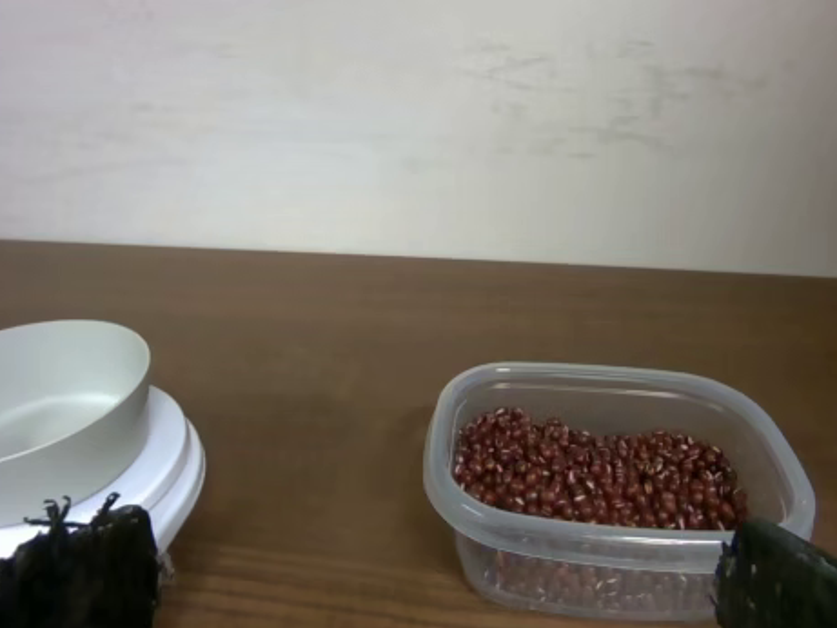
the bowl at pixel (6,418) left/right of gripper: left
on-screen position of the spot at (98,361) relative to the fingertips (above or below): above
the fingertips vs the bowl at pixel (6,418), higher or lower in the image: lower
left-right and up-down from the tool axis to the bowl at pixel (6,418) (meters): 0.24 left and 0.11 down
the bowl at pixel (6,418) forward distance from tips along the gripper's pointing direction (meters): 0.19
